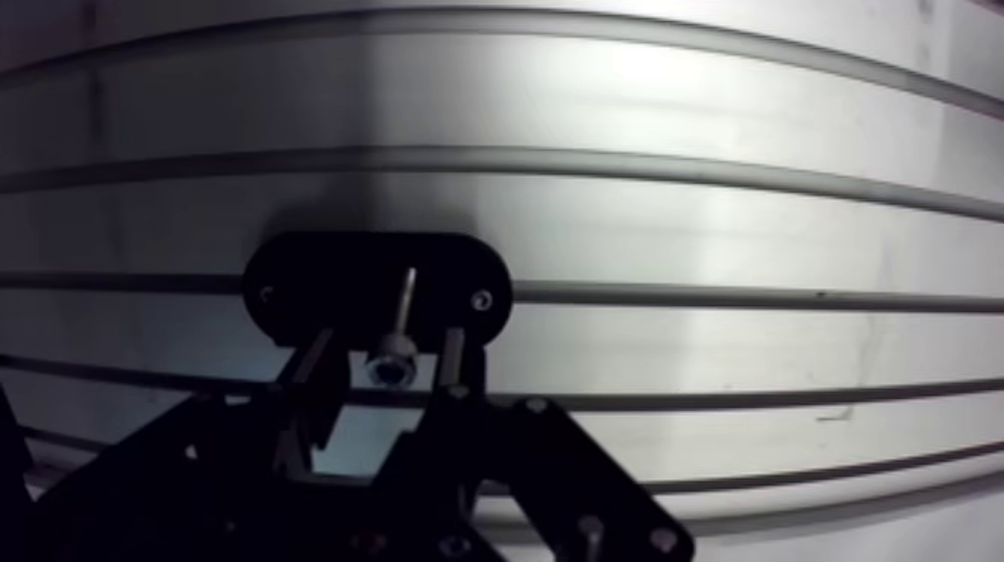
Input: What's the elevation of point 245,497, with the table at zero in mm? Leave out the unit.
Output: 132
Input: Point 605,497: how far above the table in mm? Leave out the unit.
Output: 123
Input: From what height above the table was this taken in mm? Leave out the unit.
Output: 202
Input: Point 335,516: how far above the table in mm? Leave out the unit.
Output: 132
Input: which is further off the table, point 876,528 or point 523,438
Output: point 523,438
